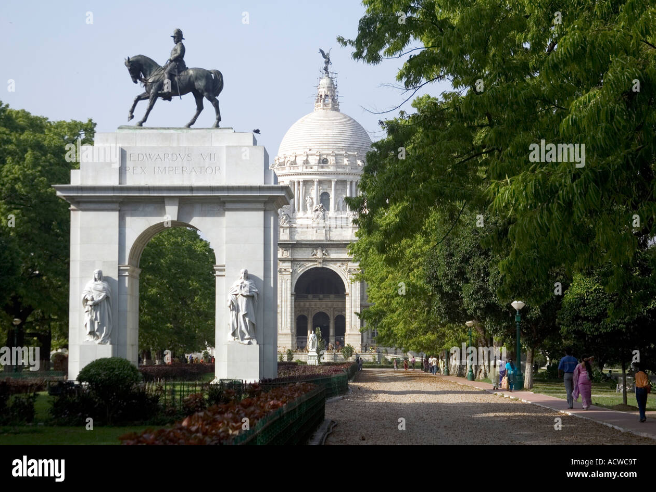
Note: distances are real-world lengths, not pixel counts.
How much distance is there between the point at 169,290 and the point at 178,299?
8.32ft

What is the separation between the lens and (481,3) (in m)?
19.4

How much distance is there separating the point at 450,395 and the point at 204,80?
1518 cm

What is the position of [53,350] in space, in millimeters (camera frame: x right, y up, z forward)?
(-18325, -6948, 60270)

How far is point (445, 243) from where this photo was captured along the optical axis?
40.8 meters

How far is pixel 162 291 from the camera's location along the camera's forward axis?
5209 cm

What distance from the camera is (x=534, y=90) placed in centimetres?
1659

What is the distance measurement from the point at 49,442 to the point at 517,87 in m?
10.9

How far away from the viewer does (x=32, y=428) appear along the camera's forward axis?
756 inches

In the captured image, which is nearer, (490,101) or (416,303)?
(490,101)

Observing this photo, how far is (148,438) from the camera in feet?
29.4

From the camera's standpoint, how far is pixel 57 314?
140 ft

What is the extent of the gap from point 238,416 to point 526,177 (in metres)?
5.43

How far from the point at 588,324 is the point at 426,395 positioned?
8.84 meters

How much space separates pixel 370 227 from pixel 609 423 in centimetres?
763

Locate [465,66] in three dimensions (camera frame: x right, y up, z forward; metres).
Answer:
(2.94, 3.85, 19.39)

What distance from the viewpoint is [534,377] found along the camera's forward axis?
56.3 metres

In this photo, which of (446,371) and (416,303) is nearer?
(416,303)

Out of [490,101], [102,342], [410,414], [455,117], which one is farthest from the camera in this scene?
[102,342]

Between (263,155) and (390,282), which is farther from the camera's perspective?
(390,282)

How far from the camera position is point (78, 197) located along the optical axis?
3083cm

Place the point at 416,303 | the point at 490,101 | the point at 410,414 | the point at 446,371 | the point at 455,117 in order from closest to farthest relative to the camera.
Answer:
the point at 490,101 → the point at 455,117 → the point at 410,414 → the point at 416,303 → the point at 446,371

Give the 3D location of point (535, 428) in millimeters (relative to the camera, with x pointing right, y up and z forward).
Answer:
(4819, -4234, 20973)
